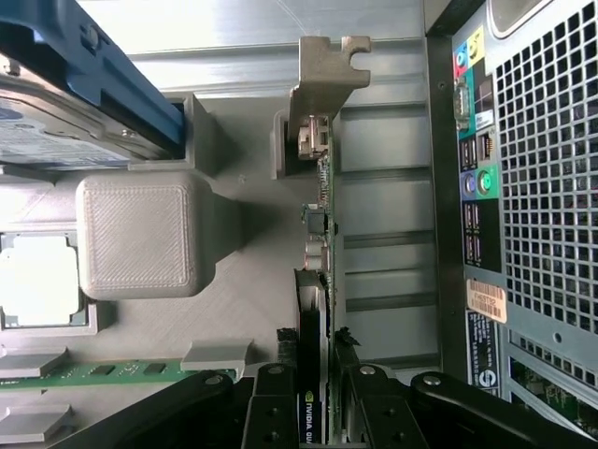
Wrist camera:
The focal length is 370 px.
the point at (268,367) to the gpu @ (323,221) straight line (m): 0.062
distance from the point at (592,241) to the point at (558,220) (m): 0.019
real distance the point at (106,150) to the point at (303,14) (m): 0.148
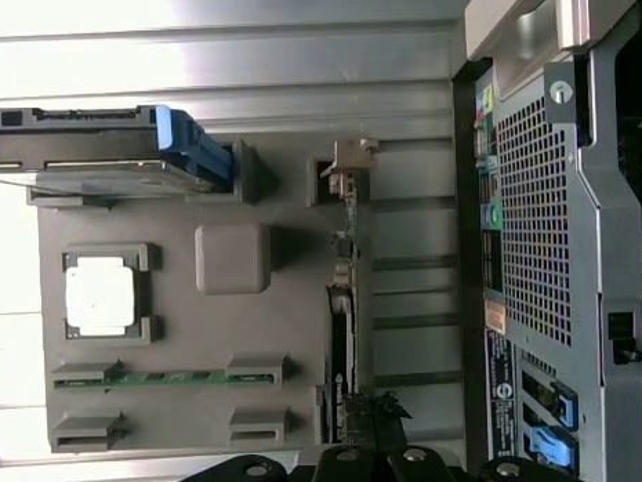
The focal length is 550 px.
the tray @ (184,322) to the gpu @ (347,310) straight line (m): 0.129
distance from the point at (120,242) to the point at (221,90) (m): 0.120
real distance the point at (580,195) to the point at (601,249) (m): 0.024
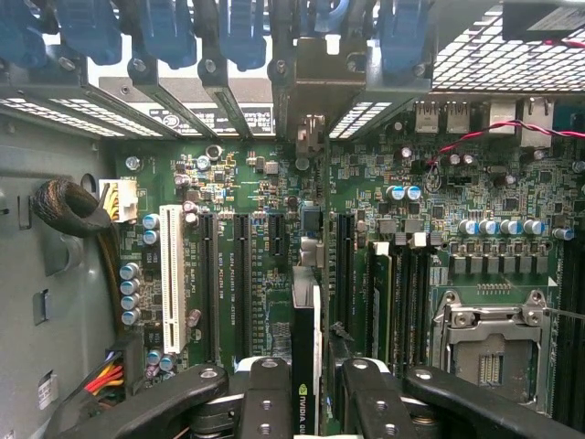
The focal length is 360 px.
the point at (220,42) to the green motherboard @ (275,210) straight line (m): 0.130
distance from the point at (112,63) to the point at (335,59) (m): 0.062
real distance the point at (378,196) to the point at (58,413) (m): 0.197
